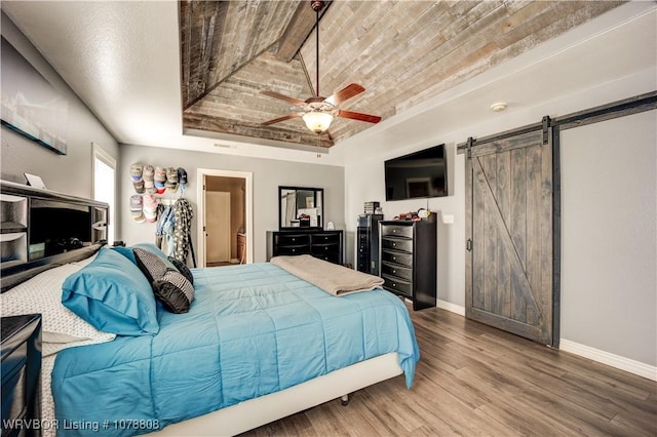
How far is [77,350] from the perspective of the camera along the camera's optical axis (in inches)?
47.0

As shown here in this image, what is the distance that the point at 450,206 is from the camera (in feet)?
12.3

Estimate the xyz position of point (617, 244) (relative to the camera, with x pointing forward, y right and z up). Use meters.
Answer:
(2.32, 2.51, -0.23)

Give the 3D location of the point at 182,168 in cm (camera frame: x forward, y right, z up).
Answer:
(447, -245, 83)

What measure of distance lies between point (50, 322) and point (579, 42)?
3.45m

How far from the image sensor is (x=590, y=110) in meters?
2.42

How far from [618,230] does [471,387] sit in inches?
73.7

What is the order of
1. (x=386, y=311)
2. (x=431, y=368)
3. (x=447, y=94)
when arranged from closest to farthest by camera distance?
1. (x=386, y=311)
2. (x=431, y=368)
3. (x=447, y=94)

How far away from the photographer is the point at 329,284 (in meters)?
2.11

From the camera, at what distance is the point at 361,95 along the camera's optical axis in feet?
12.3

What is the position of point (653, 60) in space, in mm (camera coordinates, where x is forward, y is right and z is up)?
(2025, 2465, 1203)

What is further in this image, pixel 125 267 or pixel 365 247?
pixel 365 247

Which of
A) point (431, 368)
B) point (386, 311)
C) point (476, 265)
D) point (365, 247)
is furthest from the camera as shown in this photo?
point (365, 247)

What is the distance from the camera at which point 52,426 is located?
1123 millimetres

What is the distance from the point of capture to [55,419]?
3.69 feet

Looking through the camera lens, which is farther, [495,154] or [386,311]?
[495,154]

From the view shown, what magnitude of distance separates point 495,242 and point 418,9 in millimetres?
2573

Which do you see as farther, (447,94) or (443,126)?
(443,126)

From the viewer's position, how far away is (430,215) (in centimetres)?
390

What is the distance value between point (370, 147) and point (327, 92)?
113cm

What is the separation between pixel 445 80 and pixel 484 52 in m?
0.49

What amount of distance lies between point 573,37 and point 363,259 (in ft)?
13.3

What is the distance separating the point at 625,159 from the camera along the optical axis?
2264mm
